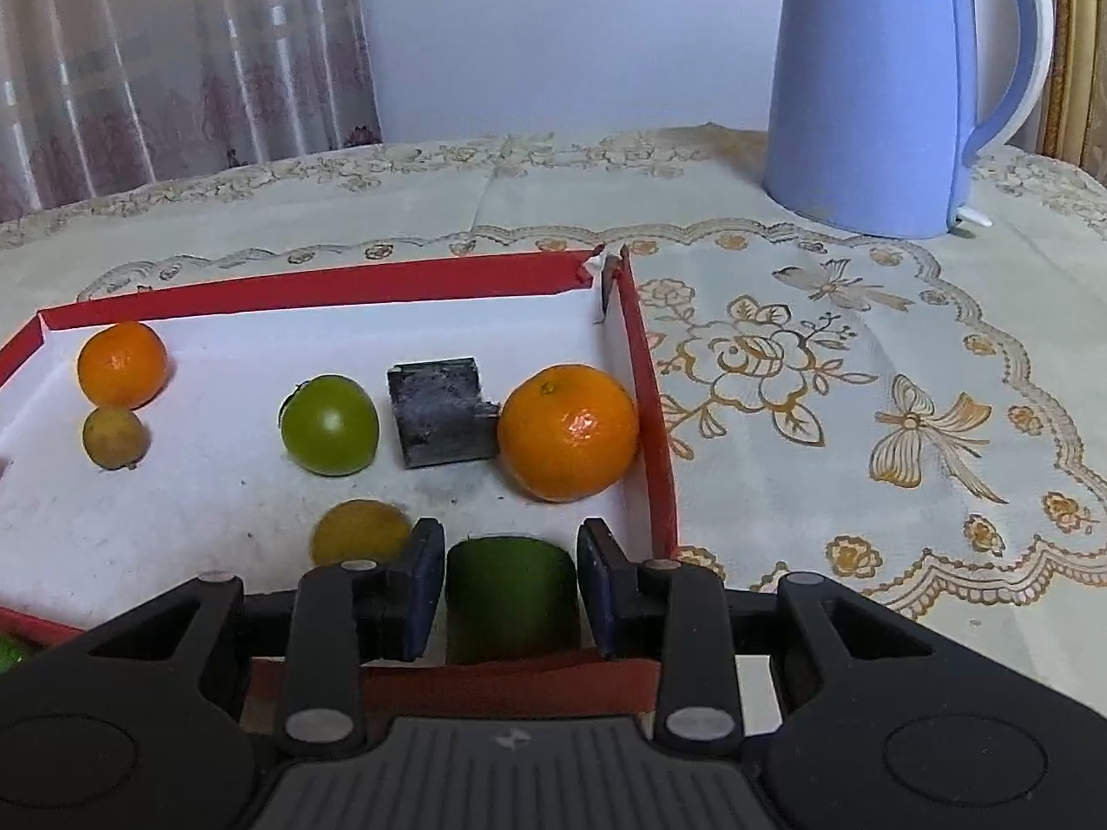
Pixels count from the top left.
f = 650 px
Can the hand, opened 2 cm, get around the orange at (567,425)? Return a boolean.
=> False
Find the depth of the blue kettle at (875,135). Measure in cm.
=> 34.4 cm.
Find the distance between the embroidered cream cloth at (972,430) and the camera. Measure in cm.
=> 21.7 cm.
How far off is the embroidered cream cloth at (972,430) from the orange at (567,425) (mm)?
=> 175 mm.
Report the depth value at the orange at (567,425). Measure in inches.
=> 7.5 in.
